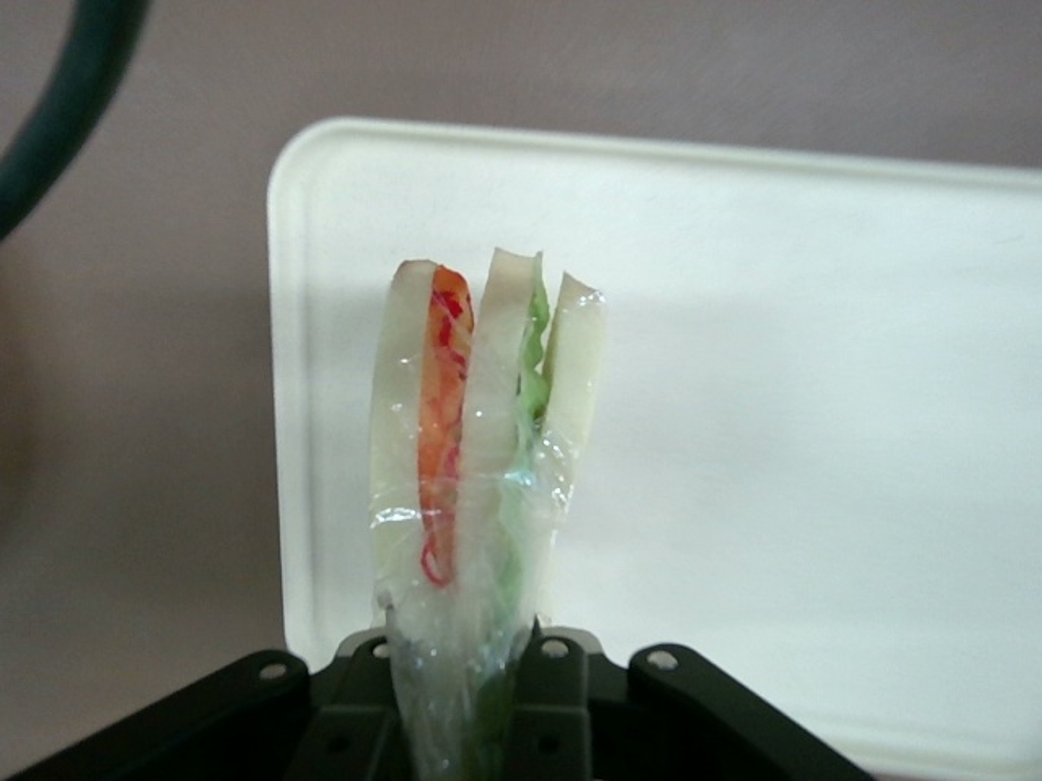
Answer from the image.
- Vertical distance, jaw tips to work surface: 12.4 centimeters
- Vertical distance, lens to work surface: 26.4 centimeters
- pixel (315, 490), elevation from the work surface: 0.0 centimeters
